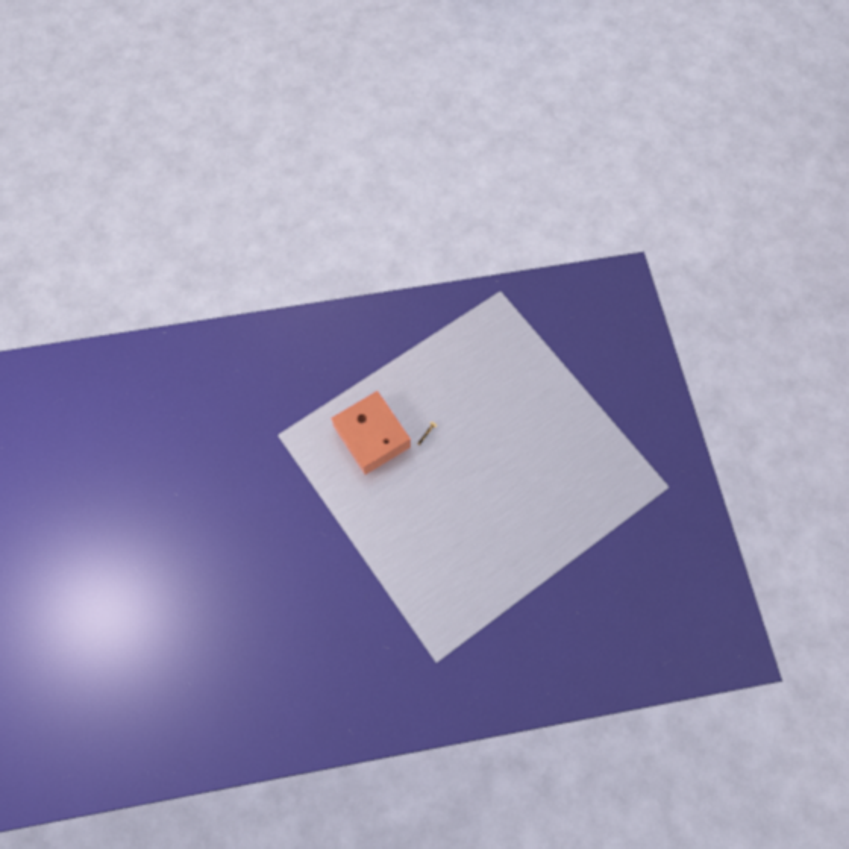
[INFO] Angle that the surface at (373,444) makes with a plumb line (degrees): 90°
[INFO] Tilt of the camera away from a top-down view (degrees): 21°
